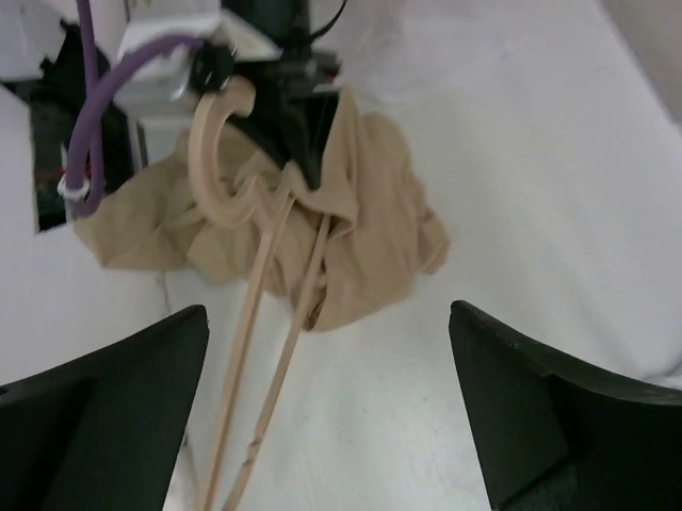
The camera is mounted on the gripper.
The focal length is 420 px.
If you want to line up with the t-shirt at (373, 213), is it a left or a right move? -> Right.
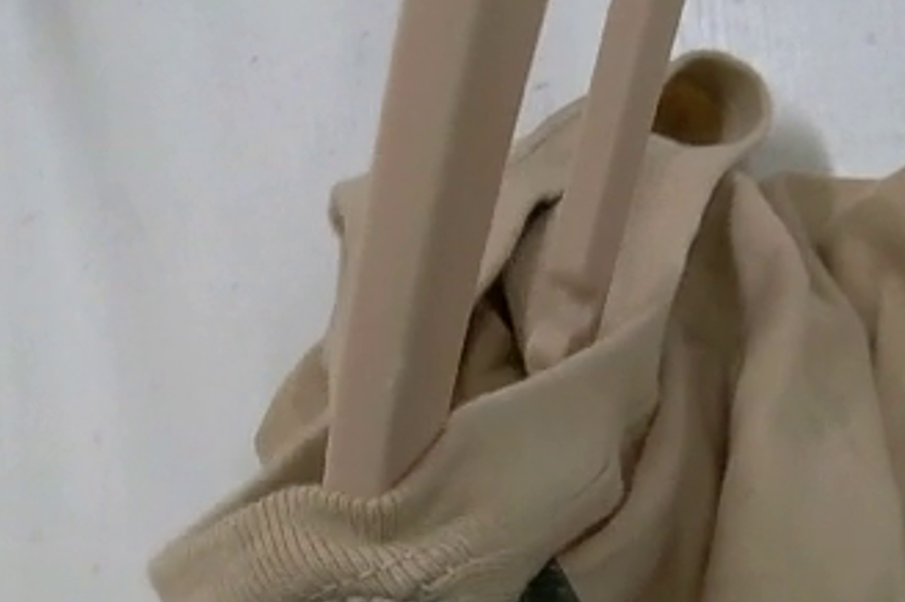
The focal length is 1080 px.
If you want to line up with the ribbed collar at (318, 589), is it a left or a right move? -> Left.
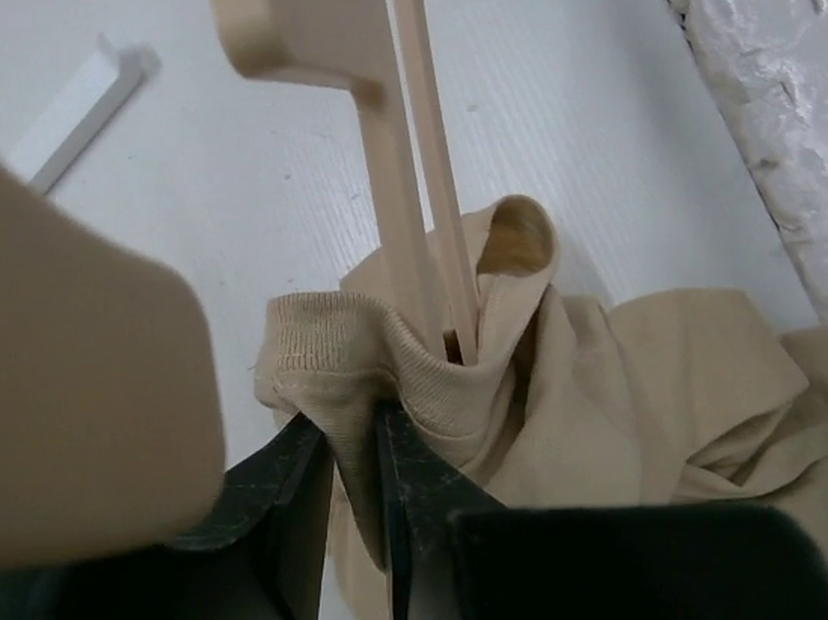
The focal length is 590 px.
If you want to line up with the t-shirt at (641, 386), is it a left or a right move? -> Right.
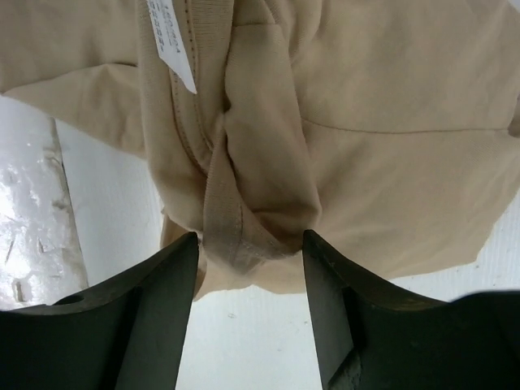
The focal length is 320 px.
If you want to line up with the label at (180, 68), is it a left or a right move? -> Left.
